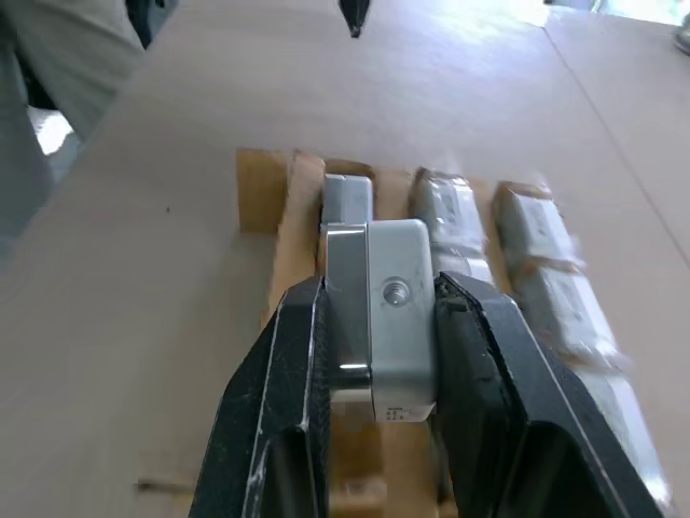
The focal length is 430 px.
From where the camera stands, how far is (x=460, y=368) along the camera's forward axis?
2.66 inches

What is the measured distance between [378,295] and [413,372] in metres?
0.017

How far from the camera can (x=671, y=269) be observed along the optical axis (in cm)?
24.9

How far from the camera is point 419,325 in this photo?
84 millimetres

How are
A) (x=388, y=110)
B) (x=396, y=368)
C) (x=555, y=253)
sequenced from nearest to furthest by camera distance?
(x=396, y=368) < (x=555, y=253) < (x=388, y=110)

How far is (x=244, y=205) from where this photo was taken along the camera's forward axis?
8.35 inches

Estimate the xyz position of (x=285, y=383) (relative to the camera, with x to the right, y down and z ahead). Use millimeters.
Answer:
(-8, 18, 62)

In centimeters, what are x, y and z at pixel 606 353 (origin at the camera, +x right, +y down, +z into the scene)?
(10.4, 3.7, 16.4)

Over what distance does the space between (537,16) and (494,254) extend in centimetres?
43.9

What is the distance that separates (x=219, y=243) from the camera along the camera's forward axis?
0.743 ft

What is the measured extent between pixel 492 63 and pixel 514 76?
27 mm

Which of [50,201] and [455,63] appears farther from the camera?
[455,63]

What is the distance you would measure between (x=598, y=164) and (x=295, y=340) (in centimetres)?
32.5

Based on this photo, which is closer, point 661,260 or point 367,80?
point 661,260

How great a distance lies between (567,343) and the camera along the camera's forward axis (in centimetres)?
16.6

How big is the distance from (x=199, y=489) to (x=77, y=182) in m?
0.242

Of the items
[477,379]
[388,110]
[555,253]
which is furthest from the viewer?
[388,110]

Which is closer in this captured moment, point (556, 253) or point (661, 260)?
point (556, 253)

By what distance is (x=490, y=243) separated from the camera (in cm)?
21.6

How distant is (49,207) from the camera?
22.6 cm

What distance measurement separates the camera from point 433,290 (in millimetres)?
89

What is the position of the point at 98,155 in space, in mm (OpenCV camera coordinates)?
(-147, -62, 257)
